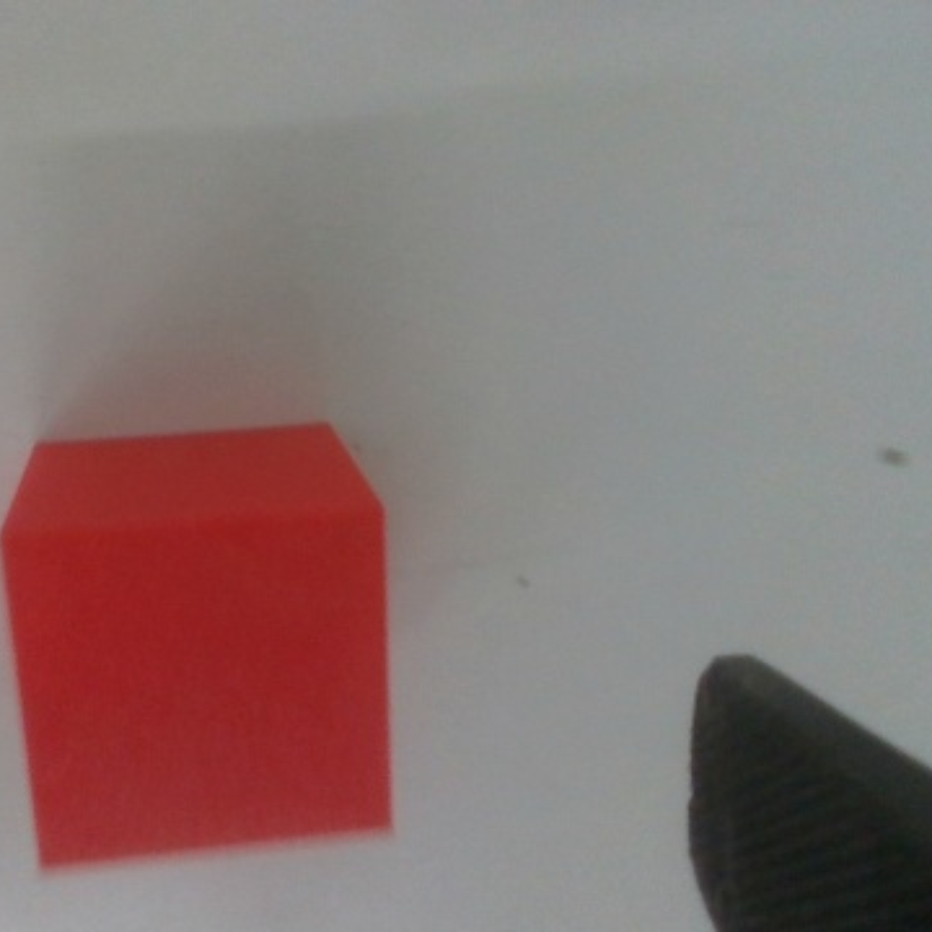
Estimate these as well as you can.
sideways and up-down fingertip shift to the red cube at (195, 539)	0.02 m left and 0.01 m up
